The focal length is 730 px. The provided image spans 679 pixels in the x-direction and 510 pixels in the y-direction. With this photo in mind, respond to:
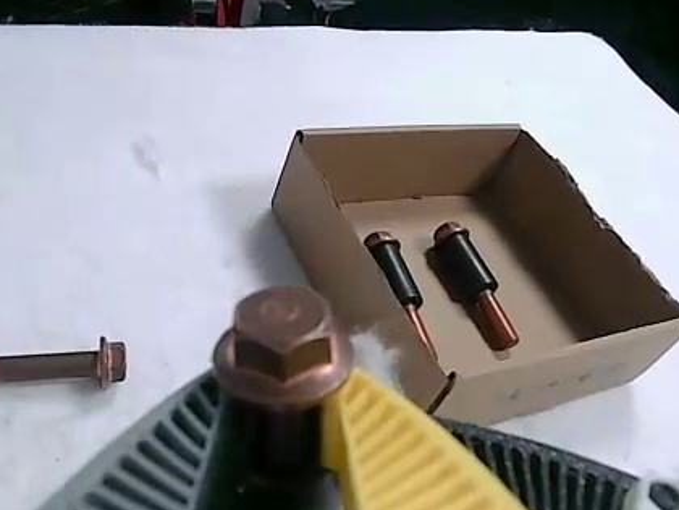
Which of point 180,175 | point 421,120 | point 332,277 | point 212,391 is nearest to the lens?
point 212,391

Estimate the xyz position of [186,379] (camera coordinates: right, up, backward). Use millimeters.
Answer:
(-60, -49, -284)

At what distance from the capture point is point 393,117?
467mm

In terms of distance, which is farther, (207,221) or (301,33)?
(301,33)

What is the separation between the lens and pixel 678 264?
1.484ft

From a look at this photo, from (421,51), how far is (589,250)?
22.7 cm

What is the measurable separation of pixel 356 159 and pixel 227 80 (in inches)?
4.67

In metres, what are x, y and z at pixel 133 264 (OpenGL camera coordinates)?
(-0.090, -0.004, -0.317)

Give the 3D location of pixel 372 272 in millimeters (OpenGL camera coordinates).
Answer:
(14, -7, -300)

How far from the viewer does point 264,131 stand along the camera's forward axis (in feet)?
1.358

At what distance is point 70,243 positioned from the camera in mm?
314

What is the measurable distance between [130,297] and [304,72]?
8.91 inches

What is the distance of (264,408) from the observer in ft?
0.367

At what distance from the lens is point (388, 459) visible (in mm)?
99

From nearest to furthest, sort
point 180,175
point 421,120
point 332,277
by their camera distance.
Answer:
1. point 332,277
2. point 180,175
3. point 421,120

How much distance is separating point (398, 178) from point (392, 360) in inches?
5.14

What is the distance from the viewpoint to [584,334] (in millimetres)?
377

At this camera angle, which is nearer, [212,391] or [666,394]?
[212,391]

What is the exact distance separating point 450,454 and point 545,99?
19.49 inches

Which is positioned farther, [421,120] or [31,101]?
[421,120]

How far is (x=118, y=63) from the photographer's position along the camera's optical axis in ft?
1.364

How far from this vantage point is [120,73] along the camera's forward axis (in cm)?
41.0

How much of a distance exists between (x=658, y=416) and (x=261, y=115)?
26.3 cm
